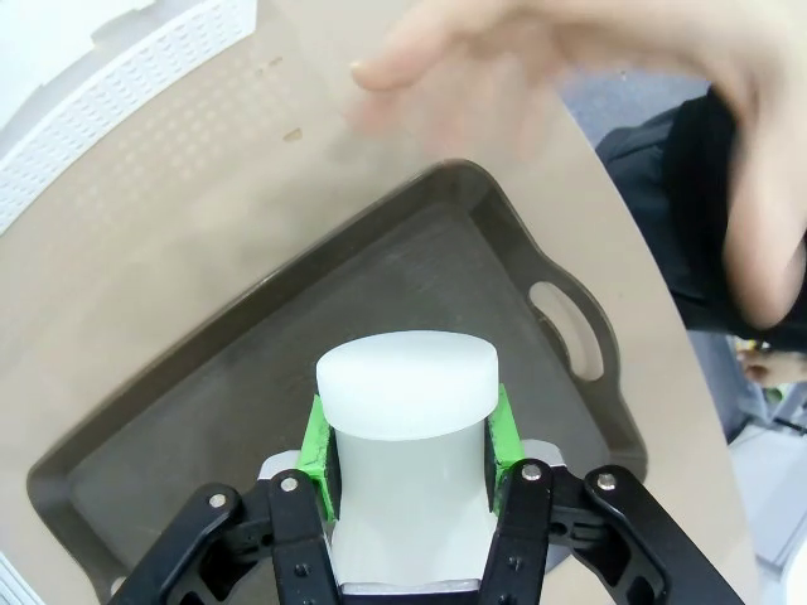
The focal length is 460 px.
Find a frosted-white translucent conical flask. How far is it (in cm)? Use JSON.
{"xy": [410, 397], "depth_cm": 11.1}
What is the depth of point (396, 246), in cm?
28.7
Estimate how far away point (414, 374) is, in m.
0.114
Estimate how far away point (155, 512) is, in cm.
26.3
